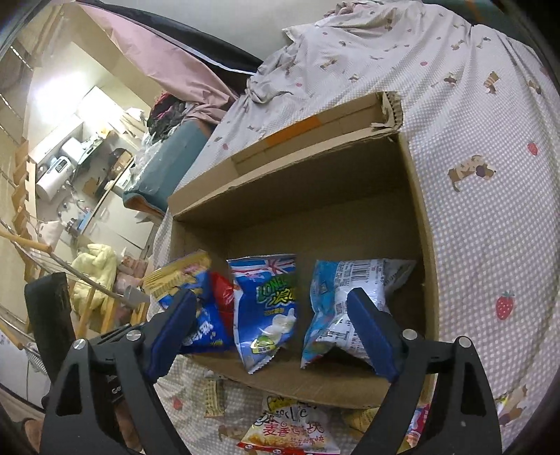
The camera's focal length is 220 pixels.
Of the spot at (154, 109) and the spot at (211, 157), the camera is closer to the spot at (211, 157).
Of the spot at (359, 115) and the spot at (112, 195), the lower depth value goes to the spot at (359, 115).
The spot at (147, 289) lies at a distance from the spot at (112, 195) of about 282.2 centimeters.
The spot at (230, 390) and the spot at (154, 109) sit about 119.0 centimeters from each other.
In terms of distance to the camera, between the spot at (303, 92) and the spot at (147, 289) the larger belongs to the spot at (303, 92).
